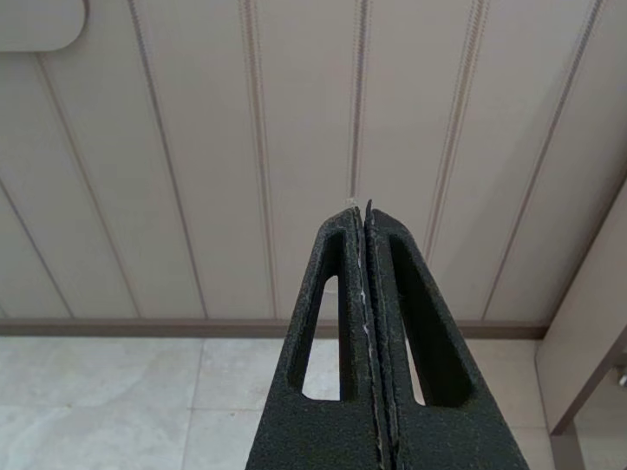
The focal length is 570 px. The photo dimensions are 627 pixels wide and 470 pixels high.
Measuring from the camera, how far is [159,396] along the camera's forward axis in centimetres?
91.0

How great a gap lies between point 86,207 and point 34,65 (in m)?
0.214

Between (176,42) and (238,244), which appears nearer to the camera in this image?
(176,42)

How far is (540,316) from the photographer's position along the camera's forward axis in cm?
95.1

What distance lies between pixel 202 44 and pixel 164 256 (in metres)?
0.356

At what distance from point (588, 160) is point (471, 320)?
0.351 meters

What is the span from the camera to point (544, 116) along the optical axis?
66.9 centimetres

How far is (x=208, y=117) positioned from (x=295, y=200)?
16.6cm

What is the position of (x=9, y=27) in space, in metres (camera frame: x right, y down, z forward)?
(-0.311, -0.213, 0.585)

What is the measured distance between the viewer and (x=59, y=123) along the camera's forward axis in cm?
68.5

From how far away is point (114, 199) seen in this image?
0.774 m

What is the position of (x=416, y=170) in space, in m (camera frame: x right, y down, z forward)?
(0.133, -0.082, 0.731)

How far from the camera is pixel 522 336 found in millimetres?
985

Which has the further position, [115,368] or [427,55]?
[115,368]

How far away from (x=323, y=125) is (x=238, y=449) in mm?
512

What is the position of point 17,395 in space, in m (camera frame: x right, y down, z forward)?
(-0.480, 0.262, 0.915)

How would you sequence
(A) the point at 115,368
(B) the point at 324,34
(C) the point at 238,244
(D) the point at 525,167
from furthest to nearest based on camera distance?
(A) the point at 115,368, (C) the point at 238,244, (D) the point at 525,167, (B) the point at 324,34

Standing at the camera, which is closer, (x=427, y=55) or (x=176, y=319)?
(x=427, y=55)

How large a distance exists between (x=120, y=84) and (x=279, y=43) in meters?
0.189

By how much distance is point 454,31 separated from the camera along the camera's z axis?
59.6 cm

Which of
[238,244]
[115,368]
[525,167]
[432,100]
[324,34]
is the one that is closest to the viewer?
[324,34]

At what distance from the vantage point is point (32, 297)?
929 millimetres

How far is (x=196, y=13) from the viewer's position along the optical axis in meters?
0.585
